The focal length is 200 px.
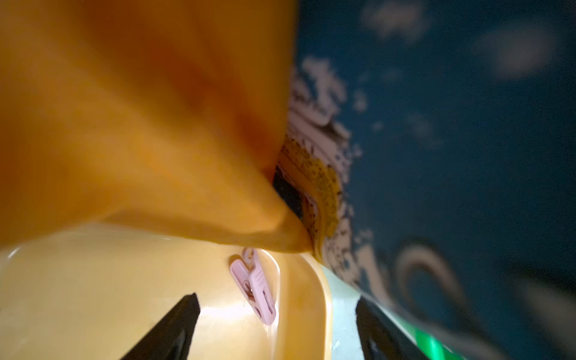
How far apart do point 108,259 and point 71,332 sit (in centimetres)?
5.1

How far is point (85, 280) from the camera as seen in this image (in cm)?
14.9

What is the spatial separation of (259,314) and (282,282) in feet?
0.10

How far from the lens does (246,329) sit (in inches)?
7.01

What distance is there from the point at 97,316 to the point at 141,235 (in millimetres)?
61

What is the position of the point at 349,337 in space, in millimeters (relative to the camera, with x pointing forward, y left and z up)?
(205, -73, -155)

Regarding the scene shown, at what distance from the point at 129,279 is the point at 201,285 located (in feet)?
0.18

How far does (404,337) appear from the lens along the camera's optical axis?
0.07 meters

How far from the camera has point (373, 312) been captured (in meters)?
0.08

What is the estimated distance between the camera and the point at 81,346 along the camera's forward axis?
14.7cm

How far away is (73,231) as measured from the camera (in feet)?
0.49

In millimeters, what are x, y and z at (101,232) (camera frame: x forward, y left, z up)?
(154, 135, -42)

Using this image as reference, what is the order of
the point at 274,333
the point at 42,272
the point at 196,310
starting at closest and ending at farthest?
the point at 196,310, the point at 42,272, the point at 274,333

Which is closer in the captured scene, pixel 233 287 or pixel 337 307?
pixel 233 287

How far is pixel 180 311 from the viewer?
78 millimetres

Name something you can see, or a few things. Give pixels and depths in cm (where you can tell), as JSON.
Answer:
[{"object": "pink clothespin", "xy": [254, 288], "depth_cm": 17.4}, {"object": "yellow tray", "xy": [312, 295]}]

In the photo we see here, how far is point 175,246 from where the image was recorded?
0.17 m

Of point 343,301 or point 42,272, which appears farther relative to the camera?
point 343,301
